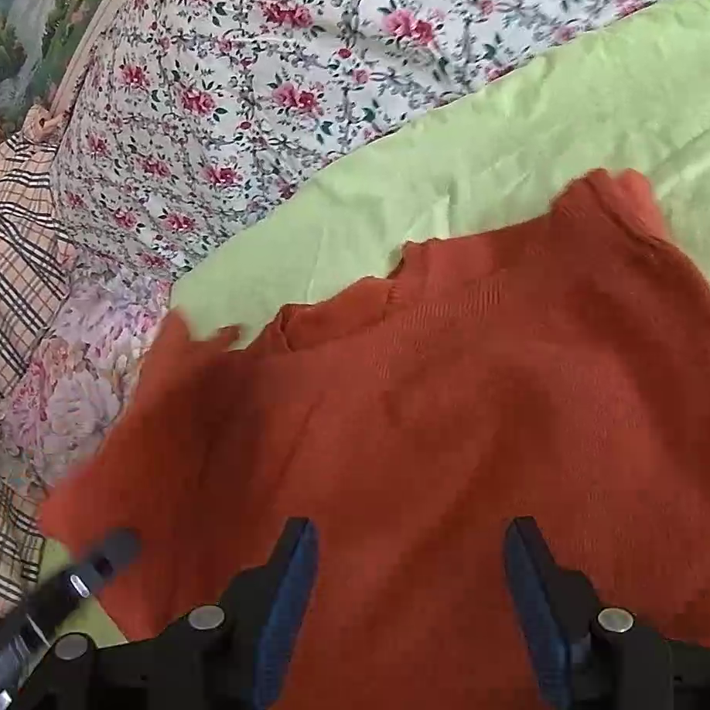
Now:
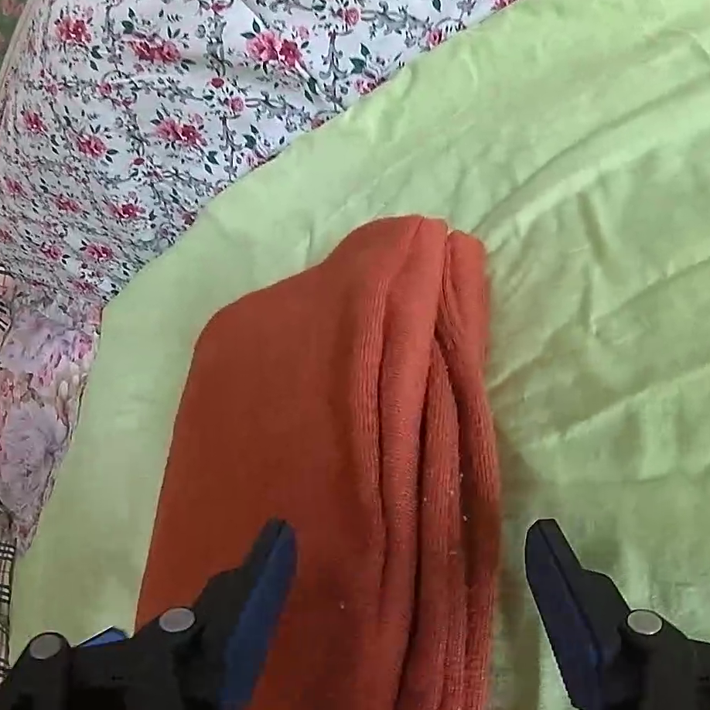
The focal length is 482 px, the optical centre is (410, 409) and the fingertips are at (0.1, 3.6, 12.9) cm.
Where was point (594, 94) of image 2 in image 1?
out of view
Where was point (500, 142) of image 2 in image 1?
[655, 116]
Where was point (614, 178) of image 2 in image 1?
out of view
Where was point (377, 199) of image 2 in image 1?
[528, 162]
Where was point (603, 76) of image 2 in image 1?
out of view
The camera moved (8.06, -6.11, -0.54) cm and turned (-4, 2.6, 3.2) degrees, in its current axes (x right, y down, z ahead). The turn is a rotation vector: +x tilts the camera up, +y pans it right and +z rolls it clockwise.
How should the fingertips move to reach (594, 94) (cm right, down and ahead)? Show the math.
Match in image 1: out of view, so can't triangulate
Estimated depth ≈ 19.5 cm
Right of the camera ≈ 9.5 cm
Down from the camera ≈ -16.2 cm
Offset = (right, down, depth) - fingertips = (9.5, -16.2, 19.5) - (0.1, 3.6, 12.9) = (9.4, -19.8, 6.6) cm
Between the fingers? no
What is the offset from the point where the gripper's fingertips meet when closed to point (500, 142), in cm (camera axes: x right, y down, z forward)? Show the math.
Match in image 1: (655, 116)
Lens distortion: too large to triangulate
Estimated depth ≈ 22.8 cm
Right of the camera ≈ 4.9 cm
Down from the camera ≈ -14.4 cm
Offset = (right, down, depth) - fingertips = (4.9, -14.4, 22.8) - (0.1, 3.6, 12.9) = (4.8, -18.0, 9.9) cm
Between the fingers? no
